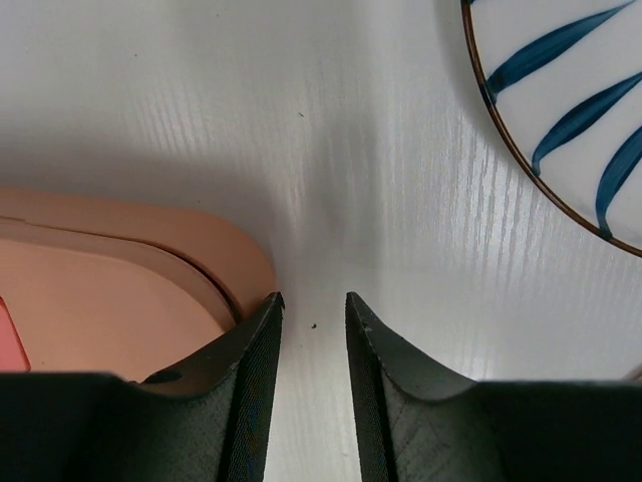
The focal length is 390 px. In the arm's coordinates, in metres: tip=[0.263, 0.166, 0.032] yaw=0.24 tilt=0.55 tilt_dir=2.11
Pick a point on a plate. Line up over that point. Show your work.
Plate: at (558, 64)
Where the gripper would land: (320, 275)
Error right in the picture ≈ 0.075 m
Error up in the picture ≈ 0.082 m
Picture right, in the arm's axes = (cos(yaw), sin(yaw)) = (cos(0.24), sin(0.24)) = (0.971, 0.238)
Picture up, in the arm's axes = (-sin(yaw), cos(yaw)) = (-0.238, 0.971)
Move = error right * picture right + error up * picture up = 0.075 * (0.971, 0.238) + 0.082 * (-0.238, 0.971) = (0.053, 0.097) m
Goal = tip + move = (0.263, 0.166) + (0.053, 0.097) = (0.316, 0.263) m
Length of the move = sqrt(0.053^2 + 0.097^2) = 0.111 m
Lined up before the move (within 0.02 m)? 0.111 >= 0.02, so no
